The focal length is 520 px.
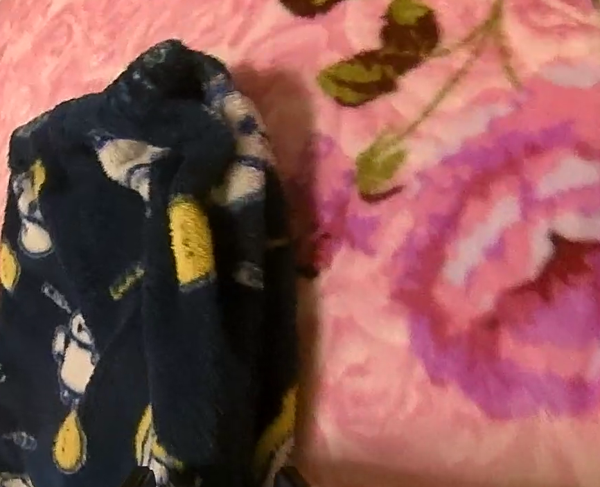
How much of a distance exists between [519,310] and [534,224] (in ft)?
0.089

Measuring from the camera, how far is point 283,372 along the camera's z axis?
0.178 metres

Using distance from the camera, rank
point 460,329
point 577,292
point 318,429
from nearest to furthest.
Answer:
point 577,292
point 460,329
point 318,429

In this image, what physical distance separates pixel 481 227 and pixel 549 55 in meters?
0.069

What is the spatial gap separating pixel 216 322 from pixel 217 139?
68mm

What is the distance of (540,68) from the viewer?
0.531ft

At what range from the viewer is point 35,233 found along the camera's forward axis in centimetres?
26.3

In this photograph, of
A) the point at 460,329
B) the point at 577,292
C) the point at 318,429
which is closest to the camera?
the point at 577,292

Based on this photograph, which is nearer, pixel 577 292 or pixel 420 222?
pixel 577 292

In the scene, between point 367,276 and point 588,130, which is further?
point 367,276

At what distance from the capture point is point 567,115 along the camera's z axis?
0.153m

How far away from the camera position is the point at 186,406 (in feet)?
0.491

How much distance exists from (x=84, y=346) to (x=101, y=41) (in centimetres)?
25.9

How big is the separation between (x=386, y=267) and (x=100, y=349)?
13.8 centimetres

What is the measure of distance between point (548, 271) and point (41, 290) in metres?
0.260

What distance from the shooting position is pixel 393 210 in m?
0.186

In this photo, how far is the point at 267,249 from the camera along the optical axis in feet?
0.619

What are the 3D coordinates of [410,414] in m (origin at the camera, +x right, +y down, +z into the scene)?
(0.038, 0.055, 0.163)

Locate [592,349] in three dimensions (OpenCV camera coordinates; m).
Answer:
(0.087, 0.025, 0.133)

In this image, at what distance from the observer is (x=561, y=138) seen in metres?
0.153

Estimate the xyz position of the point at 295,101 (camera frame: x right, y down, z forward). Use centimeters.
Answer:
(0.0, -6.4, 22.9)

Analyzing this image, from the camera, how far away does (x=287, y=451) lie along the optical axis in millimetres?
169
